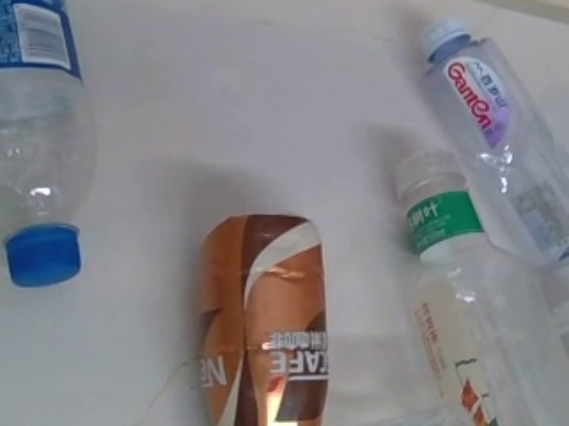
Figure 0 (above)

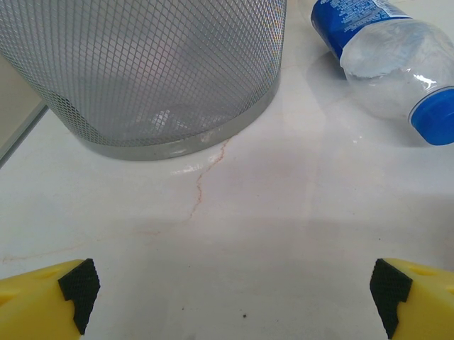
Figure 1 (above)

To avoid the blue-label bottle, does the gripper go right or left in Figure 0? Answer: Right.
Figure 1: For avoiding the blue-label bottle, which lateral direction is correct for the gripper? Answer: Left.
